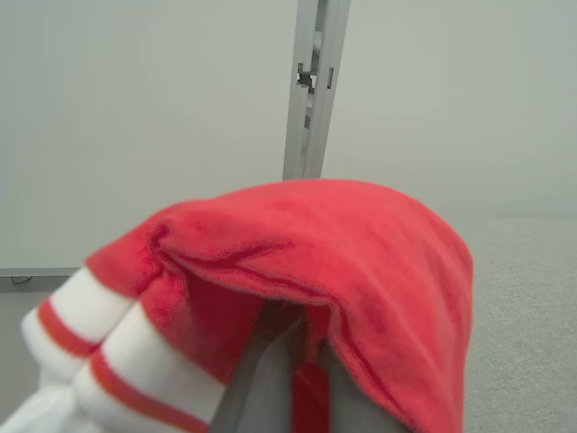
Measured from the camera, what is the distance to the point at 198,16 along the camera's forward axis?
60.9 cm

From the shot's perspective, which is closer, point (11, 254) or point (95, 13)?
point (95, 13)

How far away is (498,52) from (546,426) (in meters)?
0.659

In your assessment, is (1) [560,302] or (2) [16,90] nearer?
(1) [560,302]

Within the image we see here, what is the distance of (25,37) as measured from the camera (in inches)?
23.25

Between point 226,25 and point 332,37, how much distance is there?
17.2cm

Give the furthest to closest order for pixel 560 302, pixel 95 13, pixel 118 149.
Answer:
1. pixel 118 149
2. pixel 95 13
3. pixel 560 302

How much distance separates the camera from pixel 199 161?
715mm

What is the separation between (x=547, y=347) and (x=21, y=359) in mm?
849

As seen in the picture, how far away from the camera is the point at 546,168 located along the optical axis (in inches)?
31.76

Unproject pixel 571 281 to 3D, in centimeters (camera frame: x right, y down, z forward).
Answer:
(32.2, 7.2, 39.7)

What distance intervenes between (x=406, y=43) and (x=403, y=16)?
4.0 cm

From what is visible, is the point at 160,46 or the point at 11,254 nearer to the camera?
the point at 160,46

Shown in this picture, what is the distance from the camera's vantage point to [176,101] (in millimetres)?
662

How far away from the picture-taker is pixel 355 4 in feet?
2.048

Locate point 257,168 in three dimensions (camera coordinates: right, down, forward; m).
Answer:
(-0.058, -0.093, 0.734)

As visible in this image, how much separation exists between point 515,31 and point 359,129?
318mm

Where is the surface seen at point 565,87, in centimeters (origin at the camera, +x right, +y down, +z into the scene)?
(54.4, -25.5, 72.4)

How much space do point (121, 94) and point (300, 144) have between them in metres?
0.320

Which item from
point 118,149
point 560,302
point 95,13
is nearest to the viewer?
point 560,302

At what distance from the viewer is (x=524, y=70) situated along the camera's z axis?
702 mm

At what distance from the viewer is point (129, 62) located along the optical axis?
62.6 centimetres

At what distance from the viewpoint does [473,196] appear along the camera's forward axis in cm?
81.8
